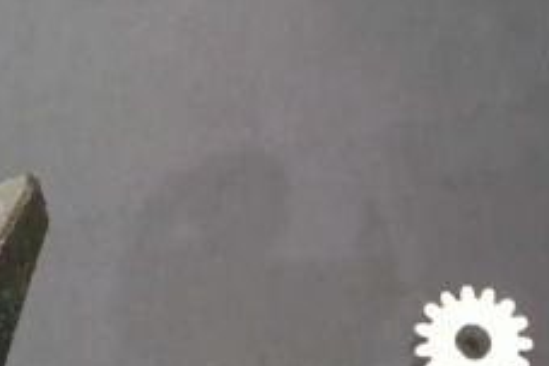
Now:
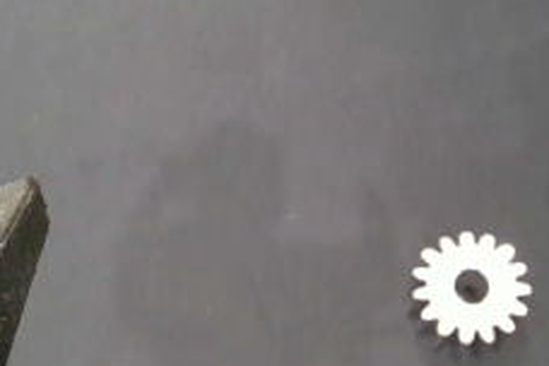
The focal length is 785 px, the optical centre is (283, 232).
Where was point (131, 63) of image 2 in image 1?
[129, 117]
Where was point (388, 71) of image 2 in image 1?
[386, 121]
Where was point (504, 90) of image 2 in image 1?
[502, 138]
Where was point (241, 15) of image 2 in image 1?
[239, 67]
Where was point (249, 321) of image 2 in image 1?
out of view
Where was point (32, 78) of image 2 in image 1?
[31, 134]
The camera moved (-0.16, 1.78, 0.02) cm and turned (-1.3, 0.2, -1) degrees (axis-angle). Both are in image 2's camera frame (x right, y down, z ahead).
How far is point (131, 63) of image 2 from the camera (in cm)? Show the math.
In image 1: (129, 117)
Lens distortion: small
Corrected for the turn = (129, 117) rotated by (1.3, -0.2, 1) degrees = (128, 96)
Parallax in y = 96 - 63 = 33 px
Pixels from centre = 96 - 232 = -136 px
Depth = (focal length * move down - pixels from centre * move ahead) / parallax = (785 * 1.78 - (-136) * 0.02) / 33 = (1397.3 - (-2.72)) / 33 = 1400.02 / 33 = 42.4 cm
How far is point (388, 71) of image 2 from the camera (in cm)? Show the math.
In image 1: (386, 121)
Lens distortion: small
Corrected for the turn = (386, 121) rotated by (1.3, -0.2, 1) degrees = (386, 105)
Parallax in y = 105 - 71 = 34 px
Pixels from centre = 105 - 232 = -127 px
Depth = (focal length * move down - pixels from centre * move ahead) / parallax = (785 * 1.78 - (-127) * 0.02) / 34 = (1397.3 - (-2.54)) / 34 = 1399.84 / 34 = 41.2 cm
